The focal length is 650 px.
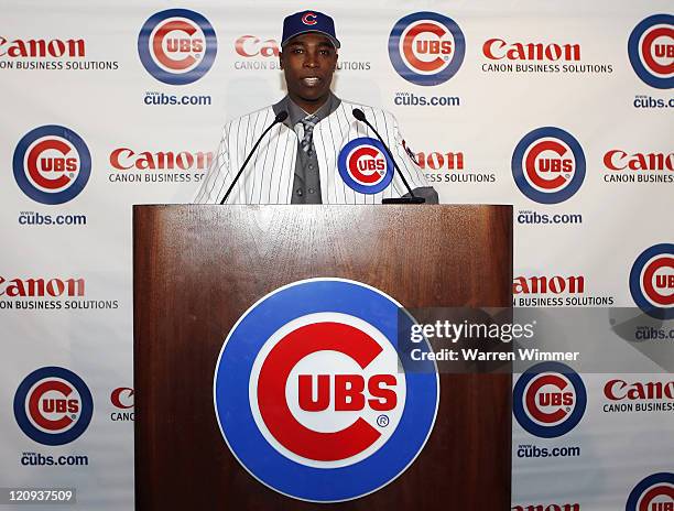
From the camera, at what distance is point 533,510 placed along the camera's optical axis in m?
2.61

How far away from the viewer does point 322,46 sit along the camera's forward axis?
2.16 meters

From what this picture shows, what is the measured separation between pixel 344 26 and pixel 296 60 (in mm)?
542

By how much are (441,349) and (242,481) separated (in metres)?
0.46

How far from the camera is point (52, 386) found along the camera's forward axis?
2.55m

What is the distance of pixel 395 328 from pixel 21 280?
1.85 metres

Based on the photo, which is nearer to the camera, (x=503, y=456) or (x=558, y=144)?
(x=503, y=456)

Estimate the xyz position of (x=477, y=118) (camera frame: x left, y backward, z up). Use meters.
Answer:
(-0.57, -2.61, 0.55)

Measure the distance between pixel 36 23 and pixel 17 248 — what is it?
0.89 meters

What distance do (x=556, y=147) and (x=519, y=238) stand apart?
40cm

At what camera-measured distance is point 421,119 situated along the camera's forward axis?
2.61m

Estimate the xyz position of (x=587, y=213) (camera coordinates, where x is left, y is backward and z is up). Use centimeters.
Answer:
(-101, -261, 17)

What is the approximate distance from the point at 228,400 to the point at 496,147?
176 cm

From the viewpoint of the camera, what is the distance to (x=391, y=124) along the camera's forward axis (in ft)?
7.25

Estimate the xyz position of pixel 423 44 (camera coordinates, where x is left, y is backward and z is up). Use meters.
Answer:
(-0.35, -2.61, 0.85)

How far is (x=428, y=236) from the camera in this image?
1.27 meters

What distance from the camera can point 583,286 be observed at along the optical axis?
103 inches

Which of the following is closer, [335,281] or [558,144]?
[335,281]

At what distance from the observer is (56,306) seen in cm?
254

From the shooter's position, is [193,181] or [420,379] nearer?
[420,379]

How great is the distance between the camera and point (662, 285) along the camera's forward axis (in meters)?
2.64
